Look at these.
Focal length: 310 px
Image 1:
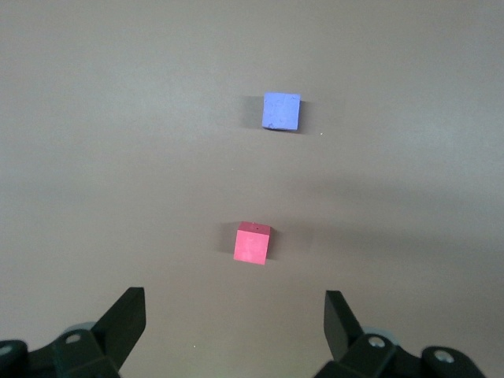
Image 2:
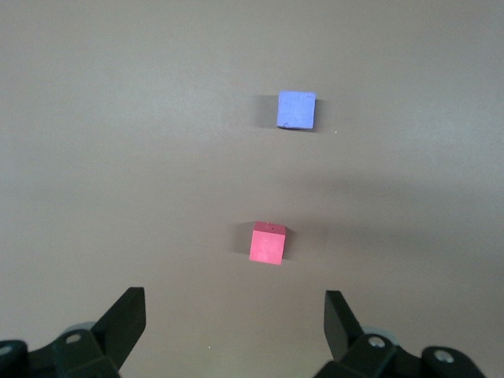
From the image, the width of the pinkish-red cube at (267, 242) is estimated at six centimetres.
